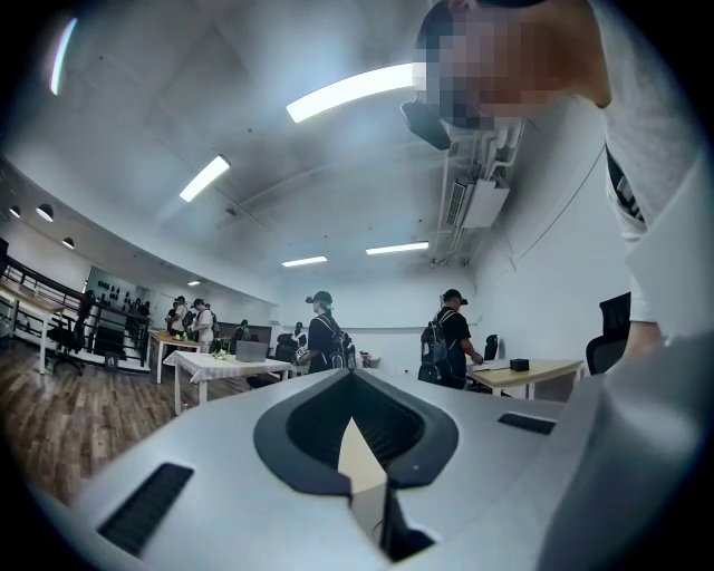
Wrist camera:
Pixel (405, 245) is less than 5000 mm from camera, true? yes
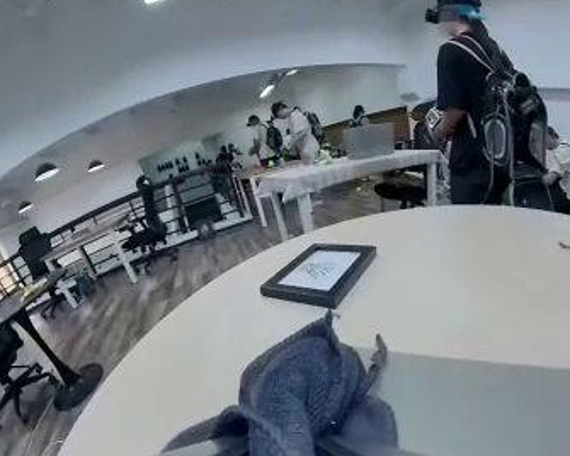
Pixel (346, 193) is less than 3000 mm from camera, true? no
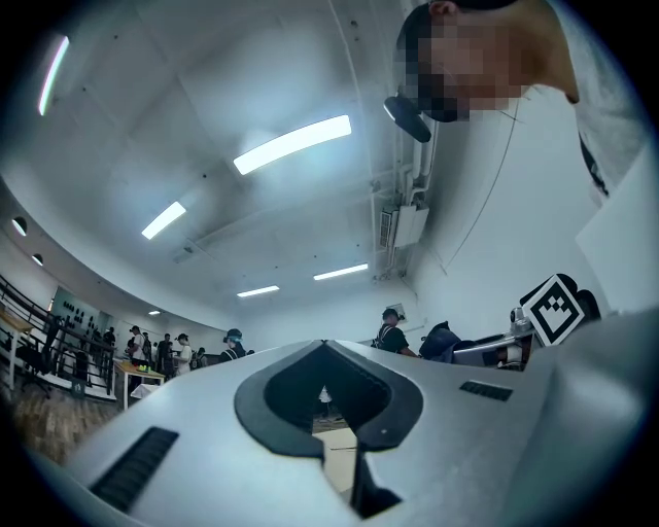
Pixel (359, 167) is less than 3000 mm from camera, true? yes
